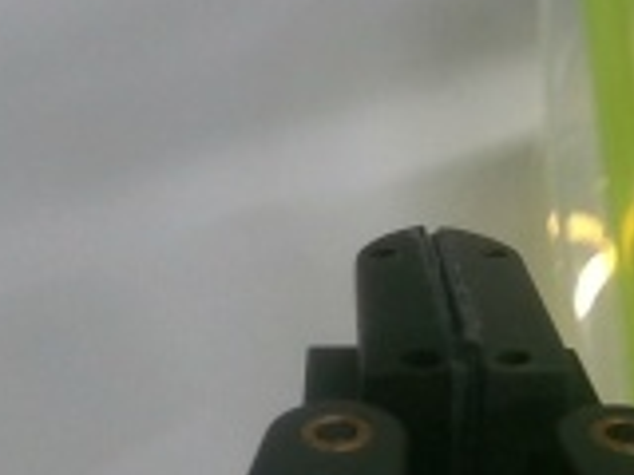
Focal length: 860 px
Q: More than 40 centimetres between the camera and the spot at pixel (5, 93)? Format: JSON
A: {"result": false}
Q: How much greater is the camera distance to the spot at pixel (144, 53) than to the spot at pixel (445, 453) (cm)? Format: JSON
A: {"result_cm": 7.9}
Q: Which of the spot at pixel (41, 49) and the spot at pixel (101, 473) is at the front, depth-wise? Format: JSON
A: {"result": "spot at pixel (101, 473)"}
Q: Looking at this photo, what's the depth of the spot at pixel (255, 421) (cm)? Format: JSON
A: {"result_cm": 13.8}
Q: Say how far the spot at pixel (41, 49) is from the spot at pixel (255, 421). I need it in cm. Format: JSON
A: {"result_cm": 7.6}
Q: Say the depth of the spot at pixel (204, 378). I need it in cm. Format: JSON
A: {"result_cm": 13.8}
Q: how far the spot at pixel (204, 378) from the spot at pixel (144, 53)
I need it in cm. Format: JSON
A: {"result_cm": 6.2}
